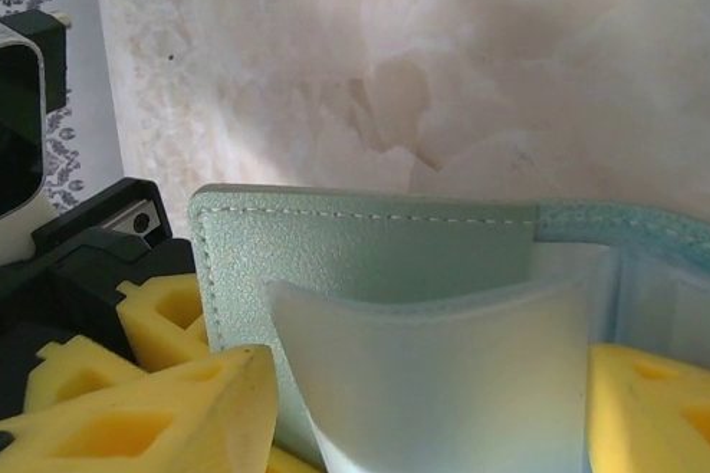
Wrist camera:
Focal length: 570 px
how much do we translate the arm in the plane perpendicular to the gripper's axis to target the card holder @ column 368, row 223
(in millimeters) Translate 9 millimeters left and 25 millimeters up.
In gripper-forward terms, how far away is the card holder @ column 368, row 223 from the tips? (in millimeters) About 6 millimeters along the axis.
